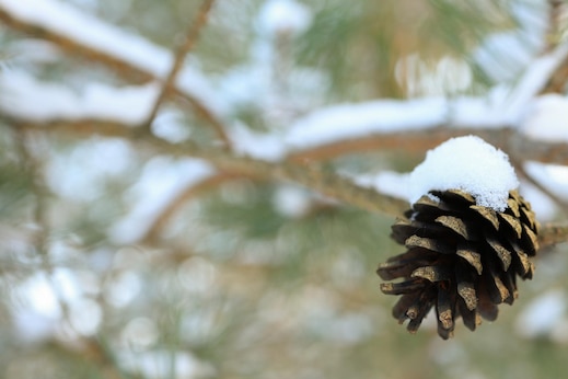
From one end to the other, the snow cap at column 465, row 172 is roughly 28 mm.
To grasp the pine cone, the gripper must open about 44 mm.
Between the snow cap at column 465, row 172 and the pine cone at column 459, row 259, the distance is 24 mm.
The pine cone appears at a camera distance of 272 mm.
